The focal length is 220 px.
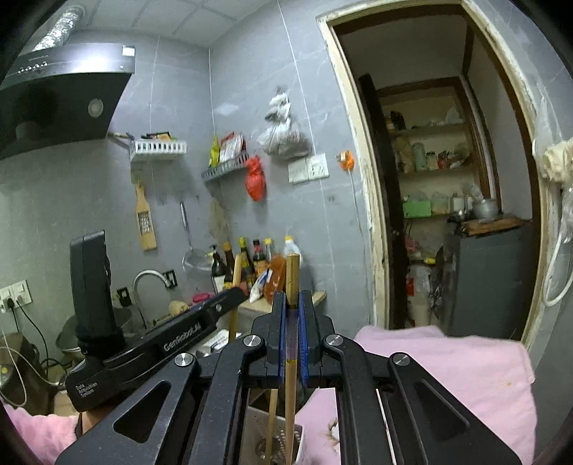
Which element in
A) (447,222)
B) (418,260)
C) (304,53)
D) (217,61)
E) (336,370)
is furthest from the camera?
(418,260)

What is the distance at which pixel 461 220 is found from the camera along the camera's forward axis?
1048 millimetres

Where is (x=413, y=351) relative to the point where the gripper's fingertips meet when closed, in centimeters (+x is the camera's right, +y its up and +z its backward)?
(29.7, -22.5, -28.3)

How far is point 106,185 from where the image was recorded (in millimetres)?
645

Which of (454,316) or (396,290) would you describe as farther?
(396,290)

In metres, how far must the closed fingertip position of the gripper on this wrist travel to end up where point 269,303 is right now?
0.78

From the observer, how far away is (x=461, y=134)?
1.34m

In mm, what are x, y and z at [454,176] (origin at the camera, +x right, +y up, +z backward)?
(1484, 583, -1487)

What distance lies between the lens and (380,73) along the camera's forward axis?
4.828 feet

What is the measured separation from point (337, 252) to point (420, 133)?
1.62m

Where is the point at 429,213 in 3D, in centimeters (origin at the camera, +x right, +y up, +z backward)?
(117.0, 23.2, -154.6)

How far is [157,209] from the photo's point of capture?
84.8 cm

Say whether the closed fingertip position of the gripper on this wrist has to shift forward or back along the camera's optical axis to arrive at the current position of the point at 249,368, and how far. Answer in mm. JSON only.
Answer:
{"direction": "back", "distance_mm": 61}

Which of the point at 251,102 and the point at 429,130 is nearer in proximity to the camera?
the point at 251,102

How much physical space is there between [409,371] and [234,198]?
1.12 metres

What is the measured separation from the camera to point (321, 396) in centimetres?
36.3

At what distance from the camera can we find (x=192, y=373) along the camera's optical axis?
5.8 cm

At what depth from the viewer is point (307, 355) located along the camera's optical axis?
0.07m

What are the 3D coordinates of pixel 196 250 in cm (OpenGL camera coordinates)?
(-44.3, -4.7, -100.5)

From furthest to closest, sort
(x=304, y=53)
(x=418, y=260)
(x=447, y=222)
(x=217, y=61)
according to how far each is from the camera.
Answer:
(x=418, y=260), (x=447, y=222), (x=217, y=61), (x=304, y=53)

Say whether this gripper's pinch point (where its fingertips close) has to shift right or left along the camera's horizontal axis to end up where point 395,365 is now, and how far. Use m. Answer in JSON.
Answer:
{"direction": "right", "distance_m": 0.035}

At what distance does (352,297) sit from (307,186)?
474 millimetres

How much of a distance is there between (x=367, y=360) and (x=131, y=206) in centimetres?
98.1

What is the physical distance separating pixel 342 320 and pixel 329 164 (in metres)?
0.64

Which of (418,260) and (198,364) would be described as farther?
(418,260)

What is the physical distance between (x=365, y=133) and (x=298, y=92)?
0.34m

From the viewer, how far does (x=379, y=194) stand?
2.369 ft
